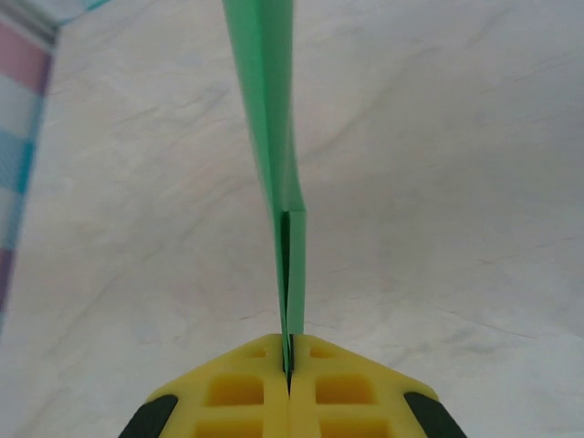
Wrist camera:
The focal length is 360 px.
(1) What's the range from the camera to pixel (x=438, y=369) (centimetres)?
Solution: 23.3 cm.
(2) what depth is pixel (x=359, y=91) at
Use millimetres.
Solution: 313 mm.
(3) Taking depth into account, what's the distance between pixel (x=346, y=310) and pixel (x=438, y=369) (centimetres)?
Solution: 7.2 cm.
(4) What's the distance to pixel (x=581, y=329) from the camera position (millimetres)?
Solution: 208 mm.
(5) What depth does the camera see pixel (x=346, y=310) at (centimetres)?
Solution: 26.8 cm.
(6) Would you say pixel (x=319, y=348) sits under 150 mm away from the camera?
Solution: Yes.
